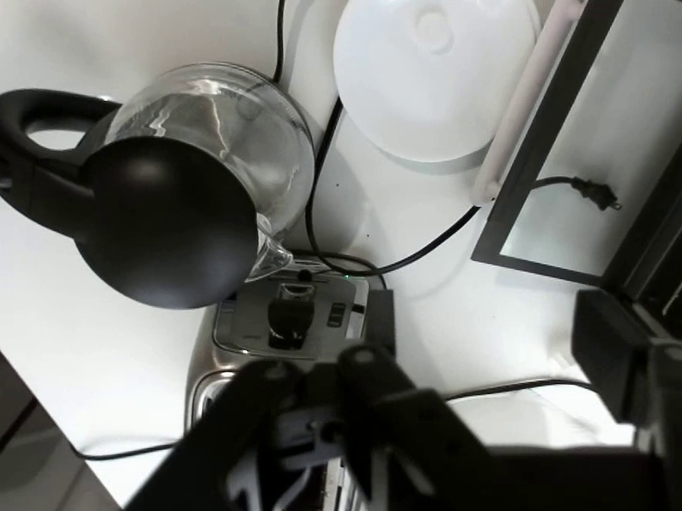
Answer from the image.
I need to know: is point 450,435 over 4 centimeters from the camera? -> yes
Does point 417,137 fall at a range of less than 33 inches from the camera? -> yes
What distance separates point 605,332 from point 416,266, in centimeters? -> Approximately 45.1 centimeters.
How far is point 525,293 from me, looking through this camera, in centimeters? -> 60.1 centimeters, roughly.
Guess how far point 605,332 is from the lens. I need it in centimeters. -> Somewhere near 14.1 centimeters.
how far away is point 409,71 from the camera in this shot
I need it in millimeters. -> 490 millimeters or so.
